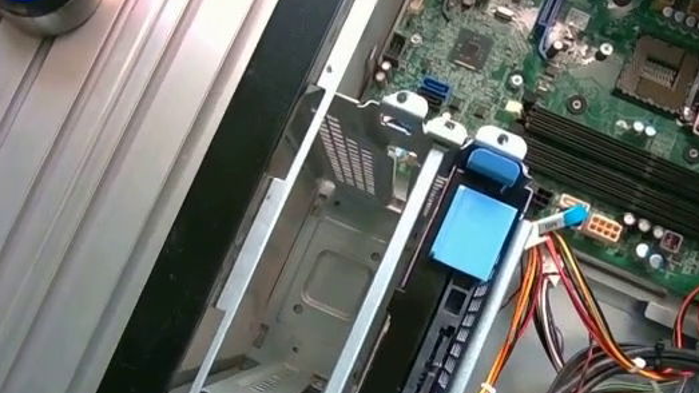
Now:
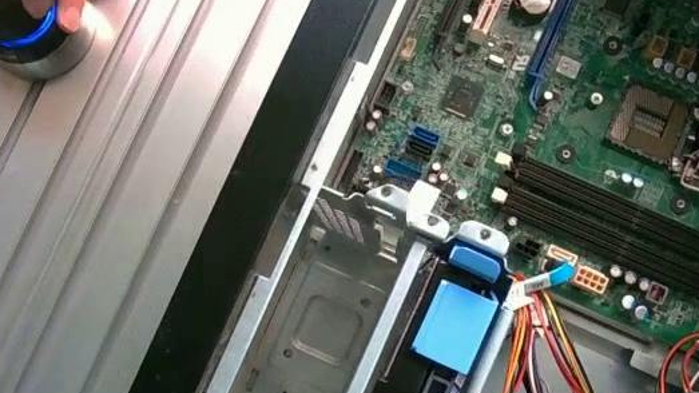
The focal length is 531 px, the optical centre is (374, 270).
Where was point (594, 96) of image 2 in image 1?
[603, 47]
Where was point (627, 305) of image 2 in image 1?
[641, 254]
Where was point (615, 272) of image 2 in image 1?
[629, 219]
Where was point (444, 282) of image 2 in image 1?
[462, 187]
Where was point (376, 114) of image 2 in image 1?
[385, 65]
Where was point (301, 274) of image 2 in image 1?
[310, 229]
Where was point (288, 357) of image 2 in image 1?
[297, 313]
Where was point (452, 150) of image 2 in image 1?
[462, 102]
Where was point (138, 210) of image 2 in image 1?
[146, 168]
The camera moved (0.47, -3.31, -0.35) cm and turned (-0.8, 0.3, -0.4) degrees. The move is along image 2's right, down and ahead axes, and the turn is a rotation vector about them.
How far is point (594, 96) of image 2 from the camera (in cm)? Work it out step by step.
Match in image 1: (603, 47)
Lens distortion: small
Corrected for the turn = (603, 47) rotated by (0.8, -0.3, 0.4) degrees = (603, 40)
Disparity in y = 40 - 96 = -56 px
Pixels from centre = 40 - 270 = -230 px
Depth = (focal length * move down - pixels from centre * move ahead) / disparity = (531 * (-3.31) - (-230) * (-0.35)) / (-56) = (-1757.61 - 80.5) / (-56) = -1838.11 / (-56) = 32.8 cm
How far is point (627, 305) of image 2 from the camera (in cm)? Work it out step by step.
Match in image 1: (641, 254)
Lens distortion: small
Corrected for the turn = (641, 254) rotated by (0.8, -0.3, 0.4) degrees = (638, 248)
Disparity in y = 248 - 305 = -57 px
Pixels from centre = 248 - 270 = -22 px
Depth = (focal length * move down - pixels from centre * move ahead) / disparity = (531 * (-3.31) - (-22) * (-0.35)) / (-57) = (-1757.61 - 7.7) / (-57) = -1765.31 / (-57) = 31.0 cm
